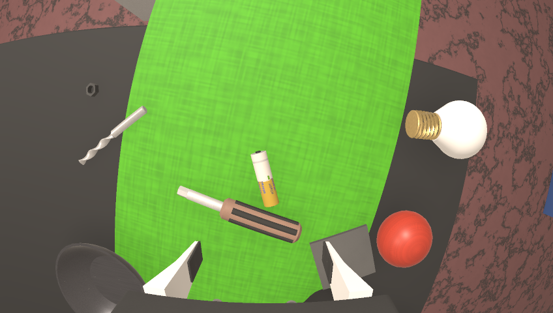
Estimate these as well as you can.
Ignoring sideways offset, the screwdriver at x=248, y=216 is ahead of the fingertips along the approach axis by five centimetres.
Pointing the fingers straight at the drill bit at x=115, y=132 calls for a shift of fifteen centimetres left and eight centimetres up.
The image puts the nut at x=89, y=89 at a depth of twenty-three centimetres.
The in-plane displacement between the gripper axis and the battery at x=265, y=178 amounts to zero centimetres right and four centimetres up.
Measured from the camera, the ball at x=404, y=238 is twenty-one centimetres away.
